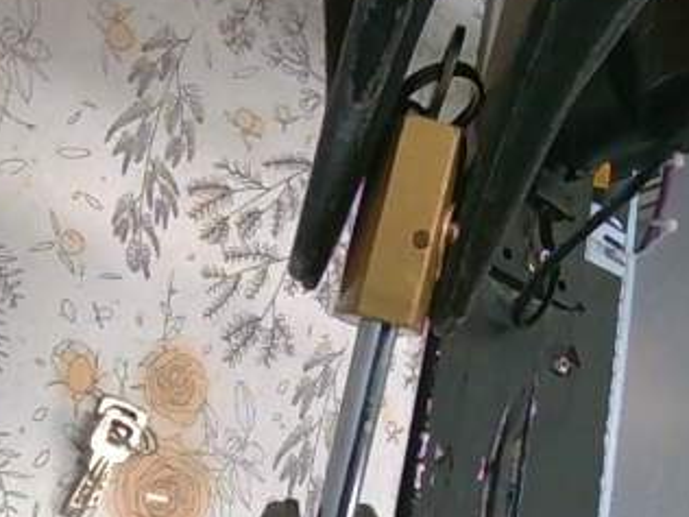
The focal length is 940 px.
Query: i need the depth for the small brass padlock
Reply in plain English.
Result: 11.6 cm.
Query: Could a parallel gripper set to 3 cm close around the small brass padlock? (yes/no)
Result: yes
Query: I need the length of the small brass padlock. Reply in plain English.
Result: It's about 2.6 cm long.
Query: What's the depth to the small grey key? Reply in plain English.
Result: It's 33.9 cm away.
